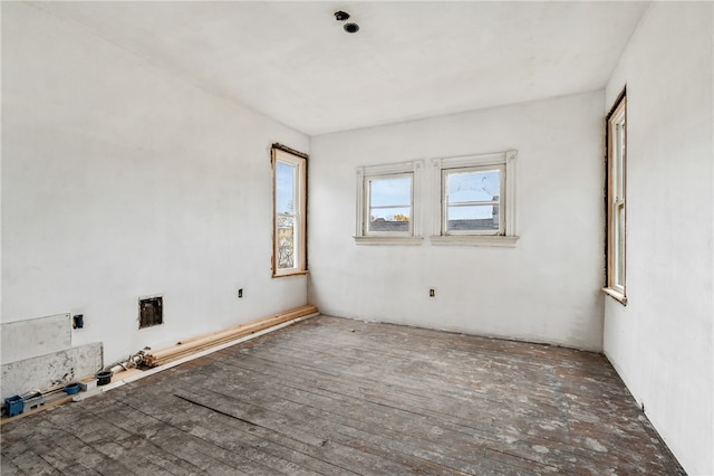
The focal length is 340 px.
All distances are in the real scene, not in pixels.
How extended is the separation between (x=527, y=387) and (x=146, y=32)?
4.41m

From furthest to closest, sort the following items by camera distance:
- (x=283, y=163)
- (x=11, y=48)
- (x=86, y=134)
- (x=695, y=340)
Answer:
(x=283, y=163) → (x=86, y=134) → (x=11, y=48) → (x=695, y=340)

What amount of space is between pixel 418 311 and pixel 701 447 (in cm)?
327

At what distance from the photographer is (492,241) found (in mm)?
4328

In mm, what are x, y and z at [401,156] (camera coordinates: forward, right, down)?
(4969, 653, -1198)

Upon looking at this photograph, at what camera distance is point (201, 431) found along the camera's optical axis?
217 centimetres

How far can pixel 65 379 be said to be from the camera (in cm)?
270

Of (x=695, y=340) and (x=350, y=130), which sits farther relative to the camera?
(x=350, y=130)

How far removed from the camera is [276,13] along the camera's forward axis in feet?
8.44

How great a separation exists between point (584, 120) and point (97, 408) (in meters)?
5.41

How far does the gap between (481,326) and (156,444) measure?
371 centimetres

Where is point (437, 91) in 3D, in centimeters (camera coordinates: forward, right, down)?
(391, 94, -171)

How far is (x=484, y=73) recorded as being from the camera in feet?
11.4

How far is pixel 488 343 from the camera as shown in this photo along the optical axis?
4.09m

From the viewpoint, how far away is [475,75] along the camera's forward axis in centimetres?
353

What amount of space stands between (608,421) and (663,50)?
2.50m

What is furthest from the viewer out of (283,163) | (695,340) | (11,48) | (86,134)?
(283,163)

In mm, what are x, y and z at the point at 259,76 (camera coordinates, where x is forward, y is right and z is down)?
(3582, -1042, -1721)

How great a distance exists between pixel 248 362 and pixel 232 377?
0.36 metres

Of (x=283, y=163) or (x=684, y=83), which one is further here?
(x=283, y=163)

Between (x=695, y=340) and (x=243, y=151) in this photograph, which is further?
(x=243, y=151)

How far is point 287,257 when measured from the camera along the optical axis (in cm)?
543

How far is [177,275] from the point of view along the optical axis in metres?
3.64
